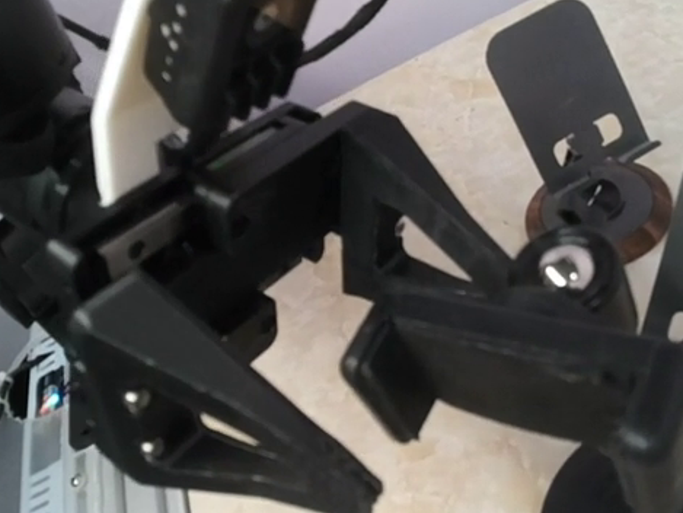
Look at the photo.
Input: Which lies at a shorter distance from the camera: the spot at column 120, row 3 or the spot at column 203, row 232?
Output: the spot at column 203, row 232
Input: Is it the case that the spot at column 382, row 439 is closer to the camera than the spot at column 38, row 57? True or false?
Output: false
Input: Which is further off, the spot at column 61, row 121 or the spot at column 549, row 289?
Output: the spot at column 61, row 121
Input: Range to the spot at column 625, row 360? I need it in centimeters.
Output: approx. 13.0 cm
